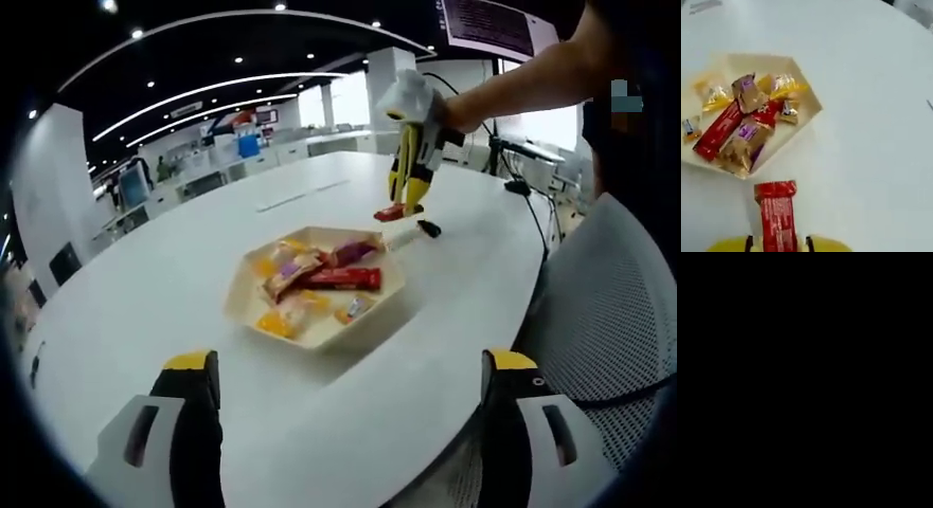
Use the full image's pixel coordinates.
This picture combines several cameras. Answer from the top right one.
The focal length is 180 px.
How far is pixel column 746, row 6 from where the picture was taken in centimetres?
Approx. 55.1 cm
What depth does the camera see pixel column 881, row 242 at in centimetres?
Approx. 16.0 cm
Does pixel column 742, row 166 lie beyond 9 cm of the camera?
Yes
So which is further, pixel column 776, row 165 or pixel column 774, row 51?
Pixel column 774, row 51
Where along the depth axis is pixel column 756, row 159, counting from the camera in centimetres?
Approx. 18.1 cm
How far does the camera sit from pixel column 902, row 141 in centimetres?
Approx. 24.4 cm
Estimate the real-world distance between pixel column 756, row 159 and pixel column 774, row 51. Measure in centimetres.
Approx. 24.6 cm
